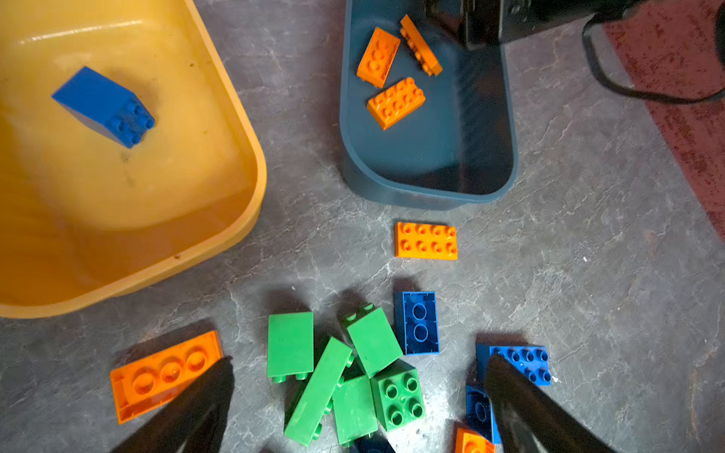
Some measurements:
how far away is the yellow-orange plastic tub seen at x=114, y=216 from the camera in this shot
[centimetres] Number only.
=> 19.8
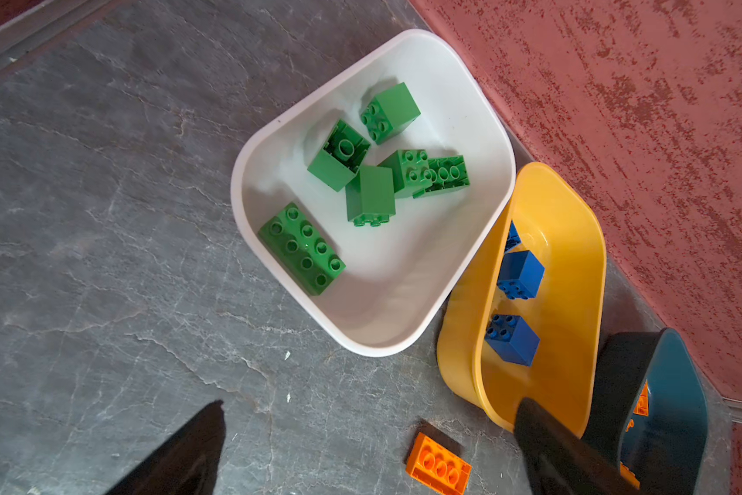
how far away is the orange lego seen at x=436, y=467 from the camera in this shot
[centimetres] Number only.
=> 26.3
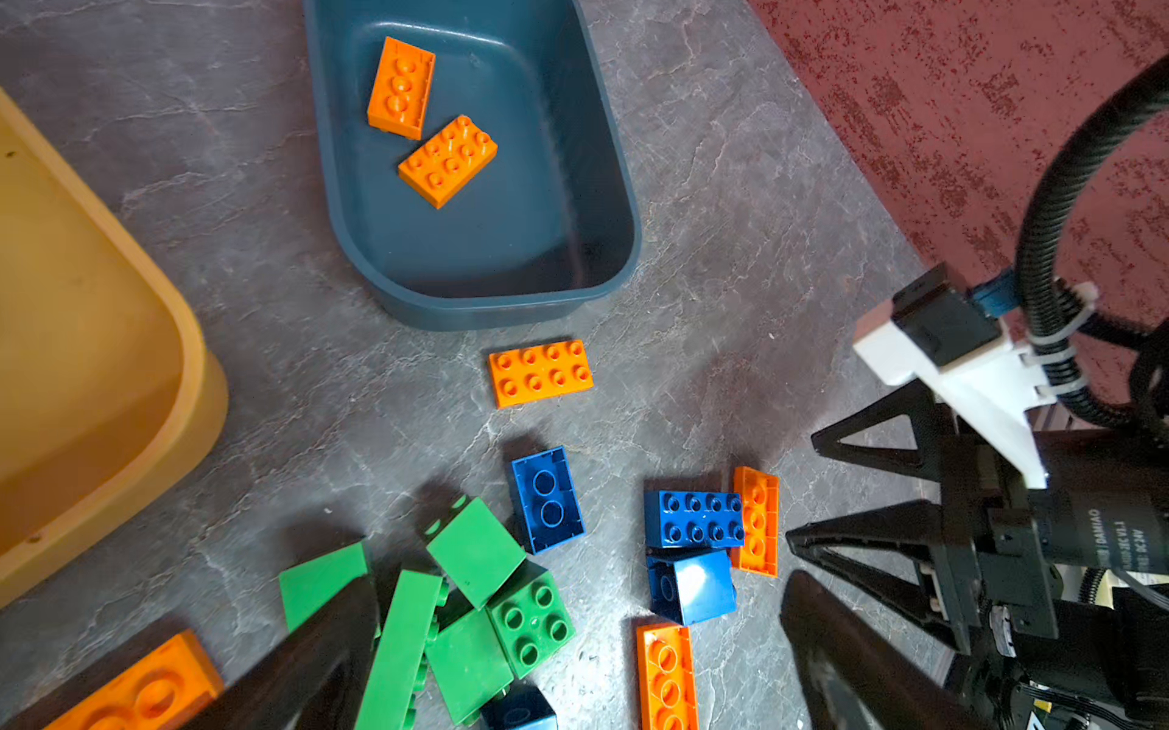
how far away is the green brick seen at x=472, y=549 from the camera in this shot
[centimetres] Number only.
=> 20.0
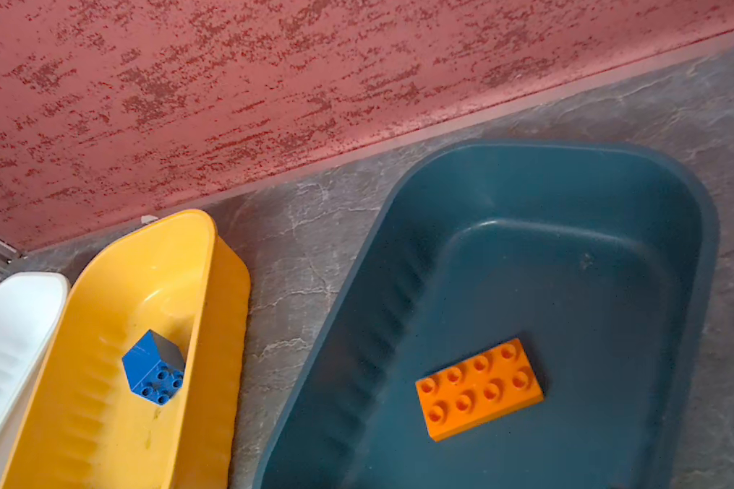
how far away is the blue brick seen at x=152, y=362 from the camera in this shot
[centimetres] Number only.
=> 37.0
